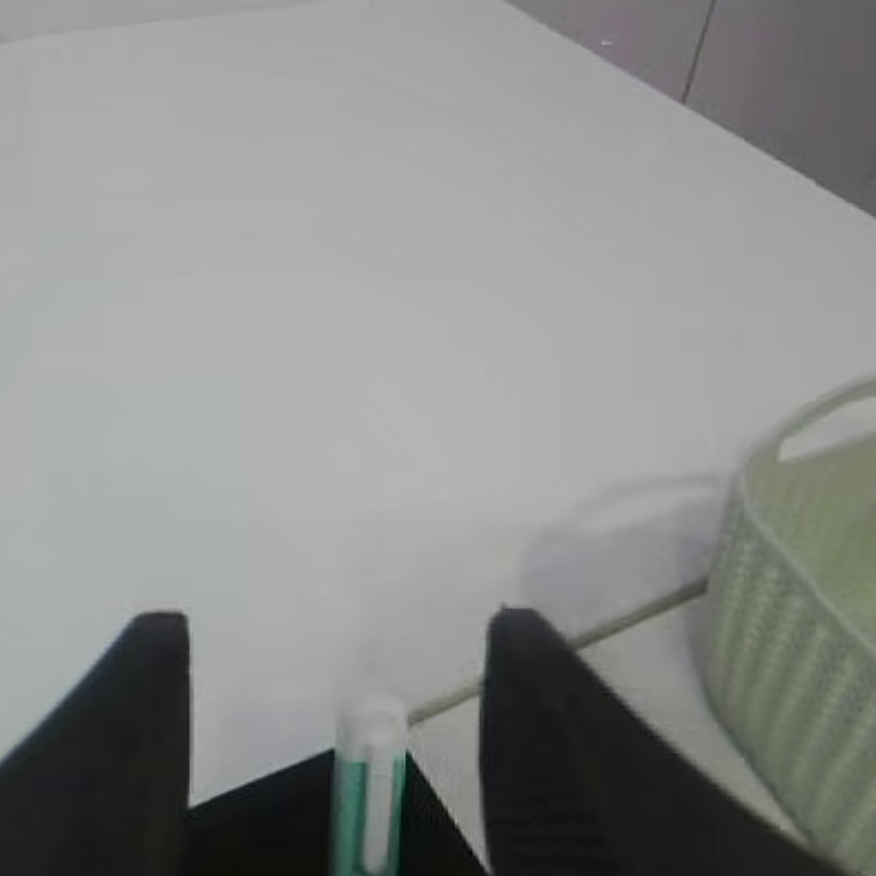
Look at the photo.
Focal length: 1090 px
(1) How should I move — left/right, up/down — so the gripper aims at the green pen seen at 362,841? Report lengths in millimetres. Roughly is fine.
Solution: Right 6mm, down 96mm
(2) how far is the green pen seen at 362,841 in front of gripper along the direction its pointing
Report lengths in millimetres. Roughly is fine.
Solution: About 81mm
